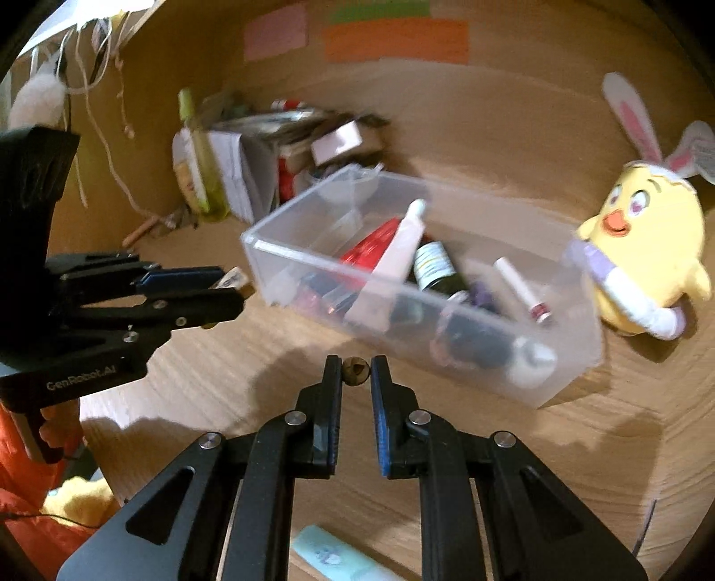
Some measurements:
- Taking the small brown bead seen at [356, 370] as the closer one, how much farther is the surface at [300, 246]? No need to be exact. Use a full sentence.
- The distance from the camera to the surface at [300, 246] minus the distance to the small brown bead seen at [356, 370] comes out to 6 inches.
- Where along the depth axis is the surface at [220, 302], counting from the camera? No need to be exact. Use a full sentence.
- The camera's distance to the surface at [220, 302] comes out to 5 inches.
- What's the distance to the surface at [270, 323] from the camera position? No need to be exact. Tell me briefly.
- The camera depth at the surface at [270, 323] is 9 inches.
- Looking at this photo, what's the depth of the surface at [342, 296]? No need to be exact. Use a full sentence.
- The estimated depth of the surface at [342, 296] from the camera is 7 inches.
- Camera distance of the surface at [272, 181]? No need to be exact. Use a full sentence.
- The surface at [272, 181] has a depth from the camera of 14 inches.
